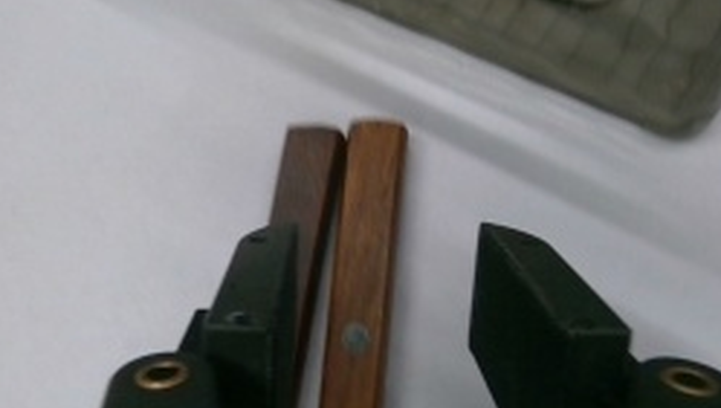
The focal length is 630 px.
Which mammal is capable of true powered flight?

The bat

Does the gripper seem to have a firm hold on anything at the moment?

No, its jaws are open and not clamped on anything.

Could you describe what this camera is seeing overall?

Two brown wooden handles lie side by side on a pale, smooth surface, one darker than the other. The black jaws of a gripper reach in from the bottom of the view. A grayish-green object with a grid-like texture is partly visible at the upper right.

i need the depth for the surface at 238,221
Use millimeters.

164

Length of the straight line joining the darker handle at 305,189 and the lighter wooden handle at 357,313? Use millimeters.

35

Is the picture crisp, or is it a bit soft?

It's a bit soft and grainy rather than crisp.

